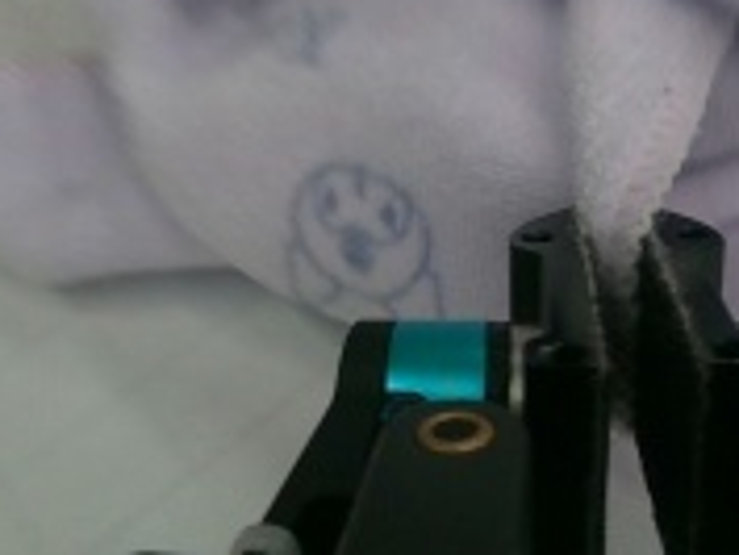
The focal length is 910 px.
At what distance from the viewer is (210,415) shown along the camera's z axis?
0.480 feet

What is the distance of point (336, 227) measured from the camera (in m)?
0.12

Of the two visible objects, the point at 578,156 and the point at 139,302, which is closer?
the point at 578,156

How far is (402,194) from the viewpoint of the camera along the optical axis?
4.45 inches

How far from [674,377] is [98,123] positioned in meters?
0.11

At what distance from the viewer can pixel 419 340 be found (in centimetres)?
8.5

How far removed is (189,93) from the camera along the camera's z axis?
138 millimetres

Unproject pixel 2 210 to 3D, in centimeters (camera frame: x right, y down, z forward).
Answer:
(-6.1, -1.2, 16.5)

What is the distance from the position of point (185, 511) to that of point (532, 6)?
87mm

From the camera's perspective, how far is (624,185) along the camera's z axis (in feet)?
0.32

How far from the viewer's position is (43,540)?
0.462ft

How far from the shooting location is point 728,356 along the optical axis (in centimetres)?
7.3

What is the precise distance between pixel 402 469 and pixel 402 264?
56mm

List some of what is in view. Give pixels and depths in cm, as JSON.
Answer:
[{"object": "towel", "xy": [632, 85], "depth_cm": 9.5}]

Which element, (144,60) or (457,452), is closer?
(457,452)

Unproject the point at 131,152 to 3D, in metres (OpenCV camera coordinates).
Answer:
(-0.037, -0.020, 0.150)

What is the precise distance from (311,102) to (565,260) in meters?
0.05

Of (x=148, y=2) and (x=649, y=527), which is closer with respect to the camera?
(x=649, y=527)
